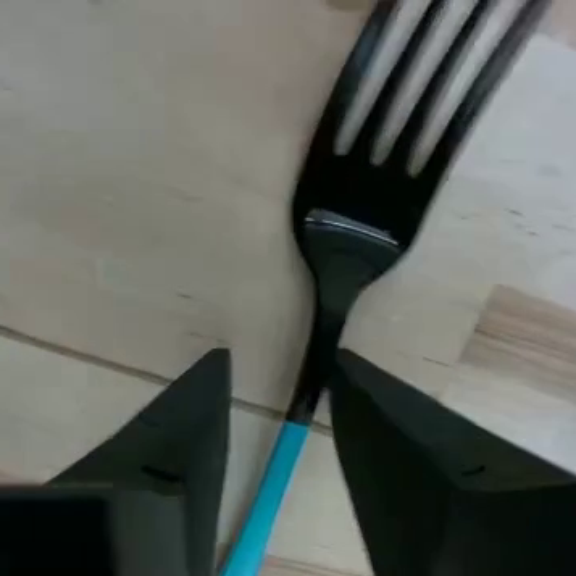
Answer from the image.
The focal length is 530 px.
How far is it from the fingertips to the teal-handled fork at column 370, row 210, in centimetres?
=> About 4.0 cm from the teal-handled fork at column 370, row 210.
